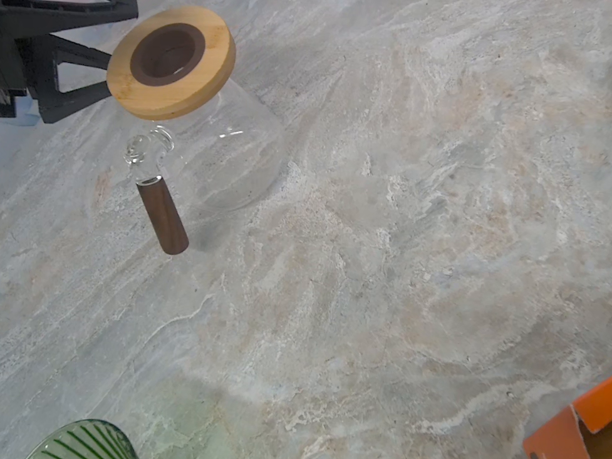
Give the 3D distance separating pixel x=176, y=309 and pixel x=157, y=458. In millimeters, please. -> 114 mm.
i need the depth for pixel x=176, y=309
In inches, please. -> 15.5 in.
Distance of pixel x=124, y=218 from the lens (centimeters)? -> 48.5 cm.
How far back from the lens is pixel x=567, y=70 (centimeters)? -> 35.1 cm.
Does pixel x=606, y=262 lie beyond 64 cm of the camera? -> No.
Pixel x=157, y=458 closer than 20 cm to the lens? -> No.
